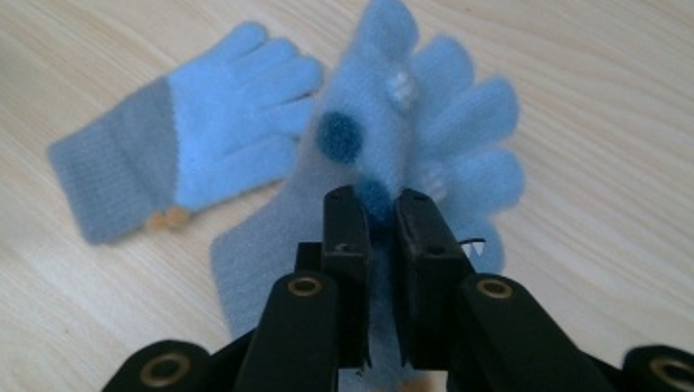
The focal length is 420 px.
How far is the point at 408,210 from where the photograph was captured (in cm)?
8.2

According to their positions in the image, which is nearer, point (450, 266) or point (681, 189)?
point (450, 266)

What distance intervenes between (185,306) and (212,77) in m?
0.113

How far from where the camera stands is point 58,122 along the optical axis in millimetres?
211

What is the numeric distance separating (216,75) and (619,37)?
0.220 meters

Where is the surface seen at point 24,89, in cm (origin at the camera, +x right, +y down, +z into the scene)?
(-17.3, -5.7, 21.5)

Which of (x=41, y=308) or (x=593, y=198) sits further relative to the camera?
(x=593, y=198)

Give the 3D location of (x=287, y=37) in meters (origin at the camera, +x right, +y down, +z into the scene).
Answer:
(-0.033, -0.087, 0.227)

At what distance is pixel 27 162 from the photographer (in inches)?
8.09

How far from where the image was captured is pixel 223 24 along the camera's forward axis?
22.8 centimetres

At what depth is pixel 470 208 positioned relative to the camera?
11.5 cm

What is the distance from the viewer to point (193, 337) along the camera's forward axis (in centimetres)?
19.0

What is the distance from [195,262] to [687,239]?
238mm

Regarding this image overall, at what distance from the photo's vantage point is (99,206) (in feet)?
0.605

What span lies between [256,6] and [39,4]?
0.406 ft

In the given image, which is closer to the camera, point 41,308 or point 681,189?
point 41,308

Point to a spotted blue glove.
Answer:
(425,120)

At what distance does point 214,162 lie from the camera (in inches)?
7.82
